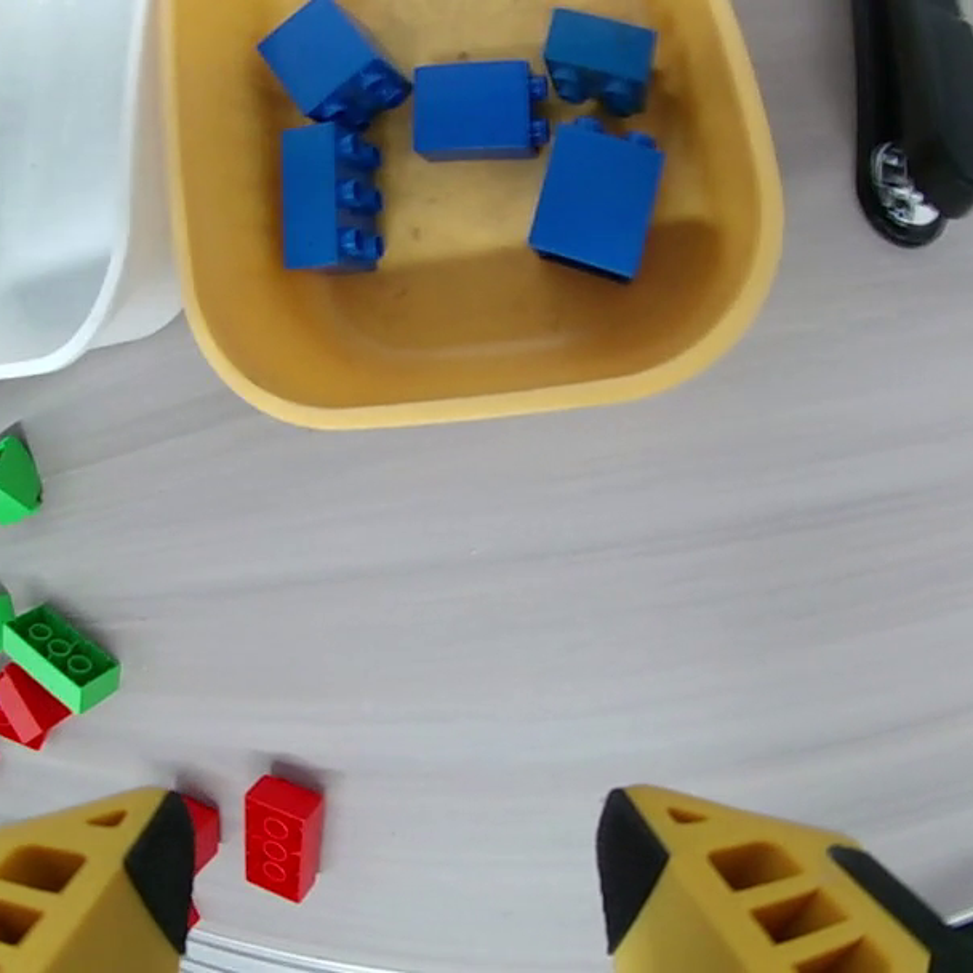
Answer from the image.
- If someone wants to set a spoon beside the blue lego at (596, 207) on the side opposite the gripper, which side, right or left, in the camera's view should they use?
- Right.
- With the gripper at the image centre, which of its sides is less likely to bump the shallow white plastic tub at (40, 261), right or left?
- Right.
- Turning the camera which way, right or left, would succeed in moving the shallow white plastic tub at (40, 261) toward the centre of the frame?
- Left.
